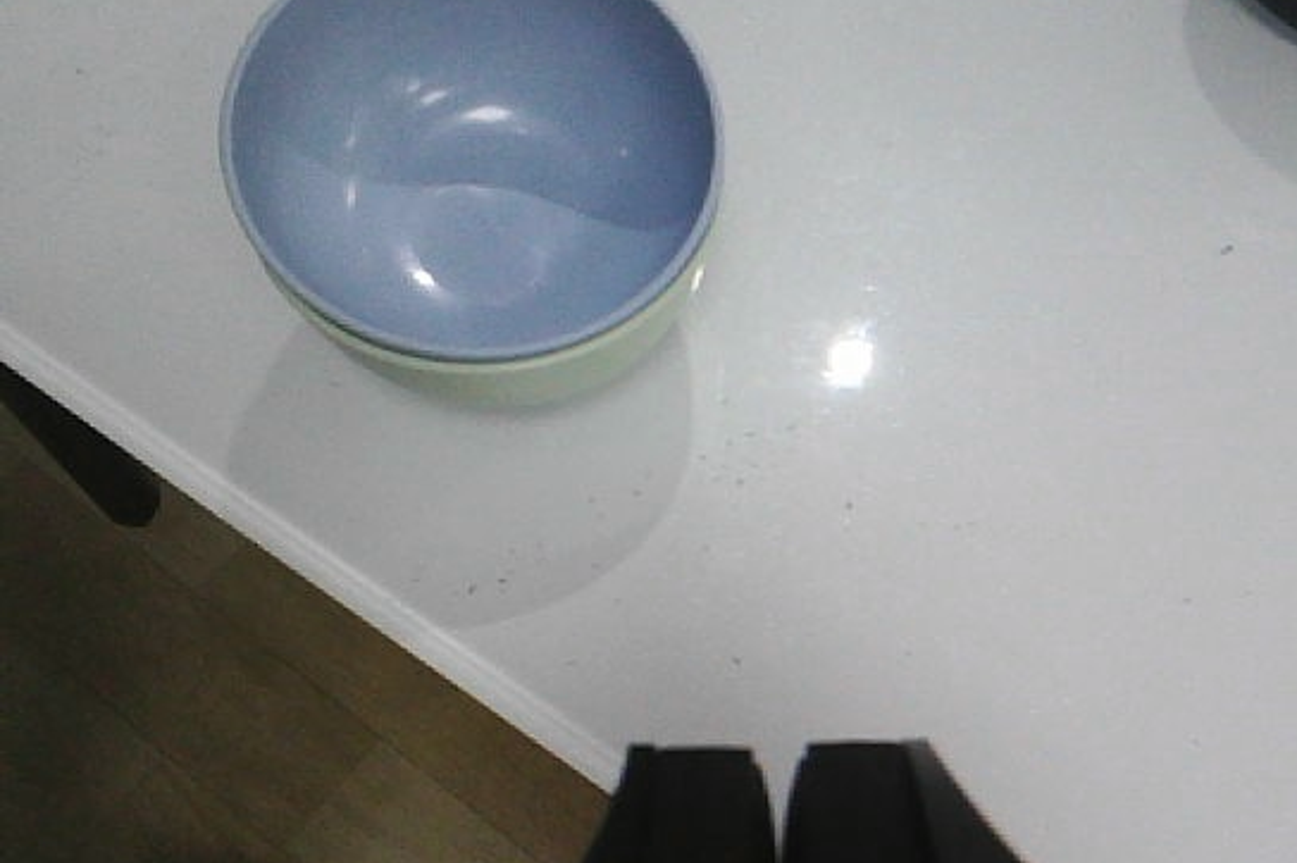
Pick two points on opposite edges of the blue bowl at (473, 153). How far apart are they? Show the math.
Physical span: about 13.2 cm
Opposite edges: (222, 166), (718, 166)
Span in the image = 718 - 222 = 496 px
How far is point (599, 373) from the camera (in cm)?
33.9
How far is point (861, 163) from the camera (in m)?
0.421
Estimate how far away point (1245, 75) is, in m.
0.447
